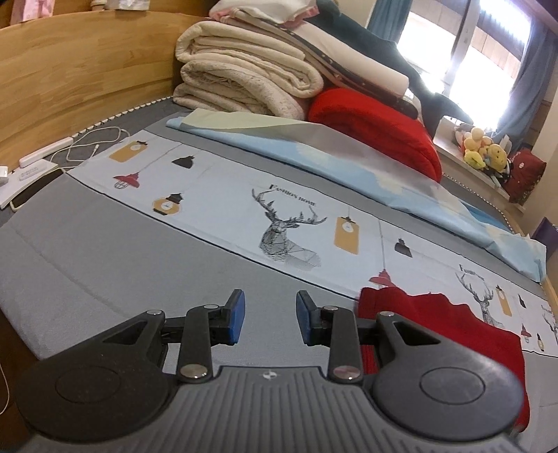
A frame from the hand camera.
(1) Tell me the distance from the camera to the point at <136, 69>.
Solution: 704 mm
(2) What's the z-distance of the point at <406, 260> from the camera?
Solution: 582 mm
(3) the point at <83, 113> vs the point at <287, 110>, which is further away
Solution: the point at <287, 110>
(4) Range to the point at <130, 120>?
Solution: 743 mm
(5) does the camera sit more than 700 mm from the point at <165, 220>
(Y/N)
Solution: N
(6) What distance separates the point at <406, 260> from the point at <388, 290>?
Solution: 171 mm
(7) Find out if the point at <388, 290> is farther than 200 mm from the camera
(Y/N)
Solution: Y
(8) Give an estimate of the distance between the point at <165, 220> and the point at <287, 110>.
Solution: 586 mm
